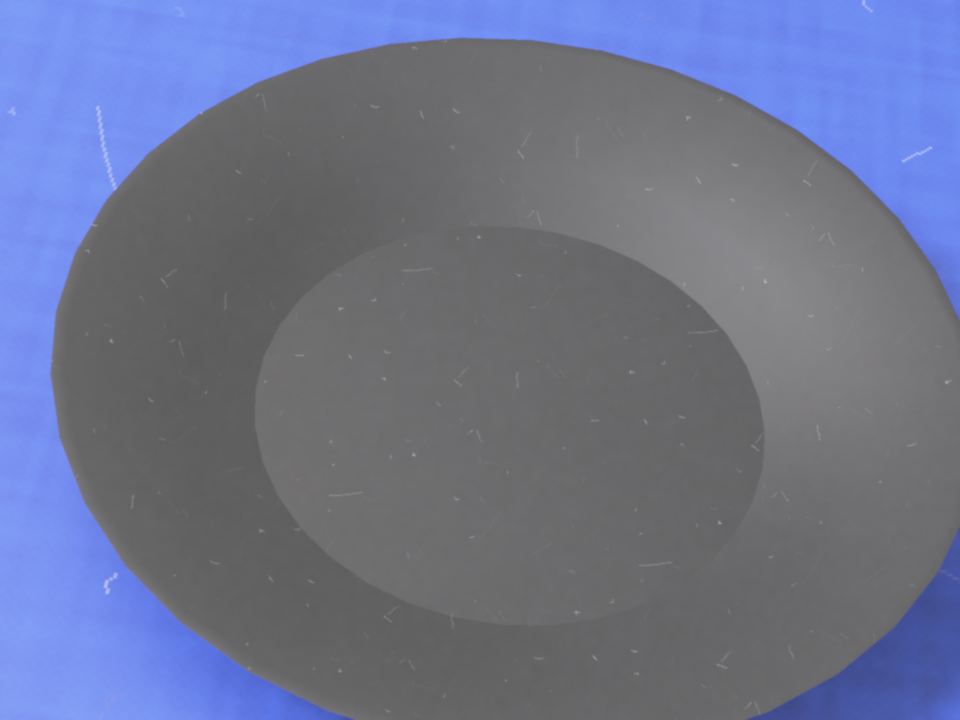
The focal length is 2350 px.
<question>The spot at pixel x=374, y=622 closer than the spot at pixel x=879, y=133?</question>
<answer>Yes.</answer>
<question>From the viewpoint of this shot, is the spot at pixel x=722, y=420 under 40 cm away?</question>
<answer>No.</answer>
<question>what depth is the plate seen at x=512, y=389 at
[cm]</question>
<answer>Approximately 52 cm.</answer>
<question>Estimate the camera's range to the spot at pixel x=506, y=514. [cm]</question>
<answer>Approximately 50 cm.</answer>
